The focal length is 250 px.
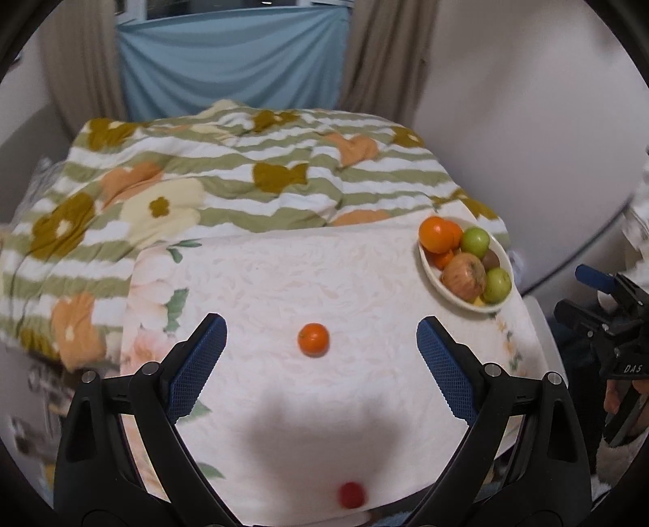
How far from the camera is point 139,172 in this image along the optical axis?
643 millimetres

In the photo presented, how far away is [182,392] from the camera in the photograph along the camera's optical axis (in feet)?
0.209

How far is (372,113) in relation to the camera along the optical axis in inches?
54.22

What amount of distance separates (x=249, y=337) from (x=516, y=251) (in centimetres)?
99.2

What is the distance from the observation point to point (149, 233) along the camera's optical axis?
57.5cm

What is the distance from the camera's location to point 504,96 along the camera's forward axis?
64.9 cm

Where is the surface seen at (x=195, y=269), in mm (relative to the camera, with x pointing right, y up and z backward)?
(-187, -32, -333)

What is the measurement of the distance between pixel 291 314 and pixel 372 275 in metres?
0.132

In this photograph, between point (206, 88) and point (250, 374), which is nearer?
point (250, 374)

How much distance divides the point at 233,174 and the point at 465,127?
1.018m

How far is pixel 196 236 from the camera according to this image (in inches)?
23.15

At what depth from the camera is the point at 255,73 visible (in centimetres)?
112.7

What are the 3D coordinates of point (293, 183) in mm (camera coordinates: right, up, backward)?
(-88, 191, -712)

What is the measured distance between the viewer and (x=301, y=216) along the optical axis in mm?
603

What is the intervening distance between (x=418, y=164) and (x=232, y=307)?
2.925 ft

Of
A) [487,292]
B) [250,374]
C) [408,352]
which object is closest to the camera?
[250,374]

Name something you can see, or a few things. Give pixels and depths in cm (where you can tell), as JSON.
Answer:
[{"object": "tangerine", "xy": [313, 339], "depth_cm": 26.5}, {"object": "small red fruit", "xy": [352, 494]}]

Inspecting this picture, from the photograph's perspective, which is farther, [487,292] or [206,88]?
[206,88]
